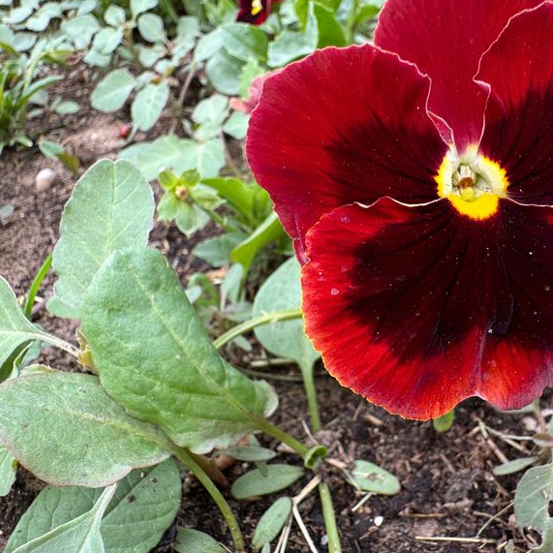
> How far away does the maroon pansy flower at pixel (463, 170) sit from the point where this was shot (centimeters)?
About 11.5 cm
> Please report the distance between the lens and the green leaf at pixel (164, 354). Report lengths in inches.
About 5.2 in
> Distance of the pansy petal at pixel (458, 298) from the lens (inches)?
About 4.4 in
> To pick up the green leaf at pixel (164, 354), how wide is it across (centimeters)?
About 1.9 cm
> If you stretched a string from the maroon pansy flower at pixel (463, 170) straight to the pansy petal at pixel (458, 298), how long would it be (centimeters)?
About 1.9 cm
